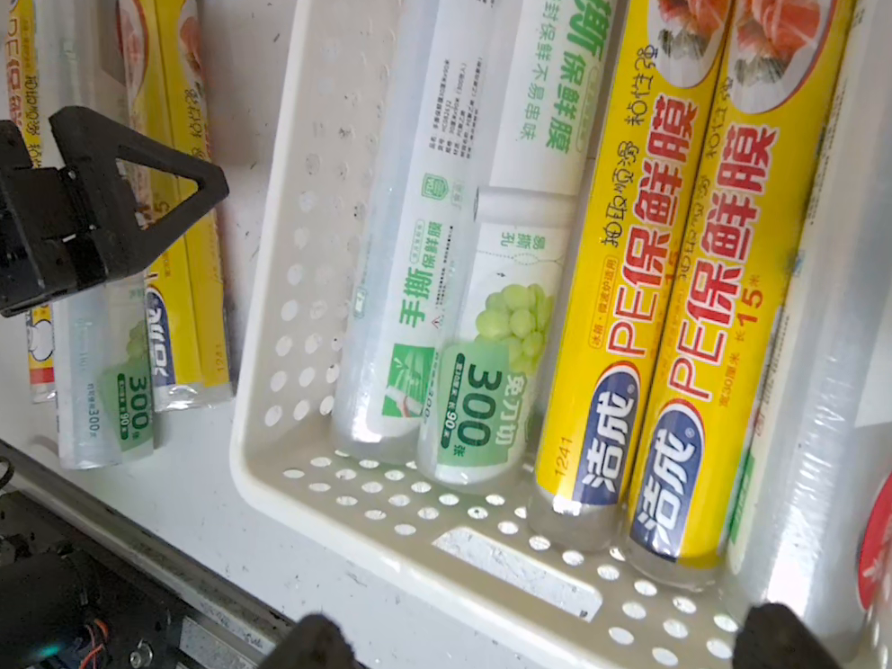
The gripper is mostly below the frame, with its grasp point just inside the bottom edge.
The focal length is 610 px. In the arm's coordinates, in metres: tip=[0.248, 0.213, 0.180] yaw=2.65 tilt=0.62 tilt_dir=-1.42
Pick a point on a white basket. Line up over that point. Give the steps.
White basket: pixel (640, 641)
Spot straight below the gripper: (676, 467)
Offset right in the image ≈ -0.008 m
Offset up in the image ≈ -0.049 m
Image right, in the arm's axes = (cos(yaw), sin(yaw)) = (cos(2.65), sin(2.65)) = (-0.882, 0.472)
Image up, in the arm's axes = (-sin(yaw), cos(yaw)) = (-0.472, -0.882)
Move = offset right * image right + offset up * image up = -0.008 * (-0.882, 0.472) + (-0.049) * (-0.472, -0.882) = (0.030, 0.039) m
New position = tip + move = (0.248, 0.213) + (0.030, 0.039) = (0.278, 0.252) m
Distance to move = sqrt(0.030^2 + 0.039^2) = 0.049 m
Lined up before the move (within 0.02 m)? 0.049 >= 0.02, so no
